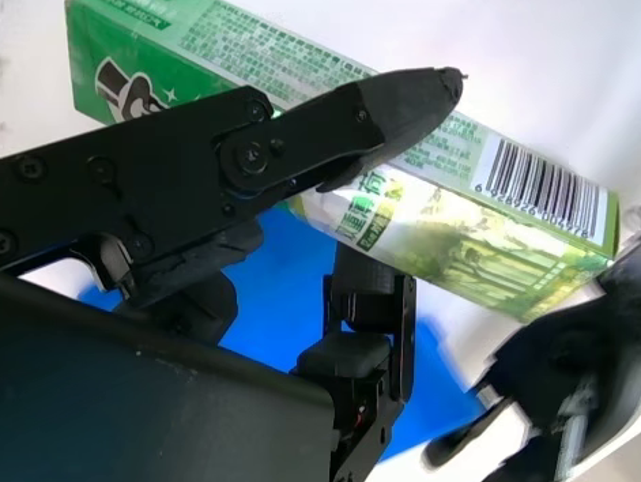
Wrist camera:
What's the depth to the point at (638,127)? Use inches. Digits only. 12.7
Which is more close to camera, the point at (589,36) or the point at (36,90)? point at (36,90)
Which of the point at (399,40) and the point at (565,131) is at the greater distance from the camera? point at (565,131)
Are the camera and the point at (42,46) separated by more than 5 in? Yes
